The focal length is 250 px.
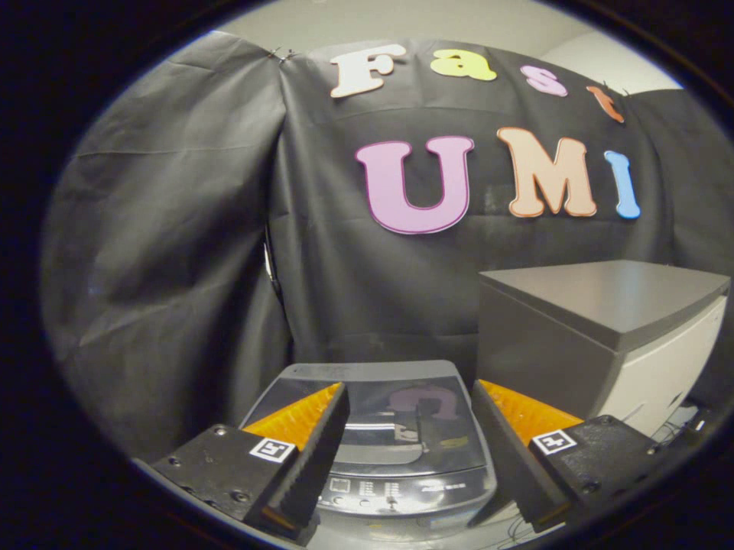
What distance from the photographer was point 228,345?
41.4 cm

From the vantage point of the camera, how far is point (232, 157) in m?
0.411

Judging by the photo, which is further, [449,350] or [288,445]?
[449,350]

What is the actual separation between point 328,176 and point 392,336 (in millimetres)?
432

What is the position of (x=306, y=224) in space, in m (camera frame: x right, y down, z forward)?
(-0.135, -0.125, 0.533)

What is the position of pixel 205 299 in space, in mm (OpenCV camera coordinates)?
(-296, 46, 383)

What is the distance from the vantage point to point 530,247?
1.552 feet

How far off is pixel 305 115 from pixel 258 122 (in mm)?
126

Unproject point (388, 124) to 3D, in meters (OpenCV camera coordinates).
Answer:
(0.029, -0.390, 0.471)

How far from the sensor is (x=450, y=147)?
0.458 m

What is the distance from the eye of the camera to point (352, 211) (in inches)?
20.43

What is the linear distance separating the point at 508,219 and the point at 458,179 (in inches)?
5.91

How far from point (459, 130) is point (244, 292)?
1.999 feet

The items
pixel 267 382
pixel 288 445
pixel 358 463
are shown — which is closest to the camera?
pixel 288 445

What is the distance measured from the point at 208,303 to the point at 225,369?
0.469 feet

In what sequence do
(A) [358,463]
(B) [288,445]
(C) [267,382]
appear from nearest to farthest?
(B) [288,445]
(A) [358,463]
(C) [267,382]

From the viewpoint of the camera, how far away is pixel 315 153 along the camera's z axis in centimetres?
51.7

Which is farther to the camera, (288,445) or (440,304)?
(440,304)

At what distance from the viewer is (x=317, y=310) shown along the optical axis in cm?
54.5

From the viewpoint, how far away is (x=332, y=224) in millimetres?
528

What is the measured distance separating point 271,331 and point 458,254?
1.451 ft

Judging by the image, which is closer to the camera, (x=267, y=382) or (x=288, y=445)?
(x=288, y=445)

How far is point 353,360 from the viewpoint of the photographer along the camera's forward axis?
1.824 ft
